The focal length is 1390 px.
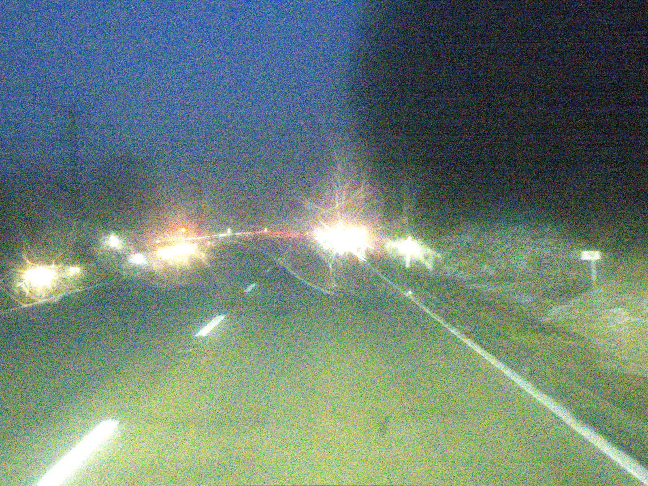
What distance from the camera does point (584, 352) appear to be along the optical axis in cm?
1462

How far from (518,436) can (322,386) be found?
10.3ft

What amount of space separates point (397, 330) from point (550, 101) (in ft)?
69.7

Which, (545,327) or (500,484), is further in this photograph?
(545,327)

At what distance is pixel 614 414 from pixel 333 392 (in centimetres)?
269

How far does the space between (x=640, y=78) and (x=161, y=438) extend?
22.7 meters

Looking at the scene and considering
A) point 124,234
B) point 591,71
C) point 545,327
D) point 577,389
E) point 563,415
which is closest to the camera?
point 563,415

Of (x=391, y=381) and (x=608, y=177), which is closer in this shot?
(x=391, y=381)

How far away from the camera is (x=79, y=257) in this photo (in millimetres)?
48695

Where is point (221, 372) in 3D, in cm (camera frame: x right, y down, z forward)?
(-102, 128, 1382)

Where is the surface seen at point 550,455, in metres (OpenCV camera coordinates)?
(1.49, 1.39, 9.14)

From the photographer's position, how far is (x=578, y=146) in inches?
1456

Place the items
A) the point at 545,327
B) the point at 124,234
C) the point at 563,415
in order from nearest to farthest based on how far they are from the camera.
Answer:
the point at 563,415
the point at 545,327
the point at 124,234

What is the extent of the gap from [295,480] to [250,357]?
275 inches

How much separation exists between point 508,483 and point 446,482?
1.19 ft

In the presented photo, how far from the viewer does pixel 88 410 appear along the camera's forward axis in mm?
10806

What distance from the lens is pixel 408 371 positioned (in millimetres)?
14126

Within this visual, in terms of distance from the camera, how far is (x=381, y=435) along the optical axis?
9.87 meters

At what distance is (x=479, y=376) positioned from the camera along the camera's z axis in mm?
13667

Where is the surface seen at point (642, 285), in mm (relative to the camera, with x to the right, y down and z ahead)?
(4124, 544, 18012)

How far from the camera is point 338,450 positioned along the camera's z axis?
9.31 m

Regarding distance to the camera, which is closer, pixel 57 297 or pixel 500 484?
pixel 500 484

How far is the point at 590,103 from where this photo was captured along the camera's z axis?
33.4m
